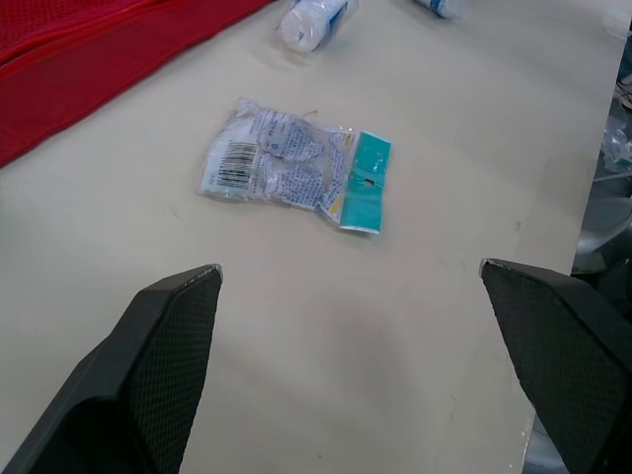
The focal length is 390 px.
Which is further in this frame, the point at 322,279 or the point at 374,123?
the point at 374,123

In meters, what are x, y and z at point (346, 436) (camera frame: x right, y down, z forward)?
(0.009, 0.064, 0.123)

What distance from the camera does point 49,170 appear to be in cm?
15.7

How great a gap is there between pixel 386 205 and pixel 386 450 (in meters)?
0.11

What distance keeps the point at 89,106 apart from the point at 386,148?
14.9 cm

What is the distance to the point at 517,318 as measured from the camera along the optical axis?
0.09 metres

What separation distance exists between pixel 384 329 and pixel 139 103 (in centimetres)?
16.0

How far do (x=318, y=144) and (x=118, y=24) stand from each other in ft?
0.44

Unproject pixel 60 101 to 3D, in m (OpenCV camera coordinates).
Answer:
(-0.119, -0.063, 0.177)

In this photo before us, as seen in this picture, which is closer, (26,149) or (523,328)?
(523,328)

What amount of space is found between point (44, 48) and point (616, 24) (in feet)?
1.75

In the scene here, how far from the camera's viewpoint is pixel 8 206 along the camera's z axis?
0.469ft

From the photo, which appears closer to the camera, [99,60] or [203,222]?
[203,222]

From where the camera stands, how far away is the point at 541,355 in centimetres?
7.6

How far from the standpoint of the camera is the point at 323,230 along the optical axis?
171 millimetres

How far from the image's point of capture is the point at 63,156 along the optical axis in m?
0.16

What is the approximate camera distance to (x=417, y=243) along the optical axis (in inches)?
7.04

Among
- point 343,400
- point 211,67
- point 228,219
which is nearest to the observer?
point 343,400

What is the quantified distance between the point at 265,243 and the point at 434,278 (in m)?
0.07

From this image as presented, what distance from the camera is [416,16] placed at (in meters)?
0.33

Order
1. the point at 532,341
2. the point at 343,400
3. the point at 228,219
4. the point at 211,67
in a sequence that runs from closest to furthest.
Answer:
the point at 532,341 < the point at 343,400 < the point at 228,219 < the point at 211,67

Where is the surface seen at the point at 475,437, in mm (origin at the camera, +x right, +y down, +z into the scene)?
(54, 69, 133)

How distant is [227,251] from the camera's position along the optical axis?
15.4 cm
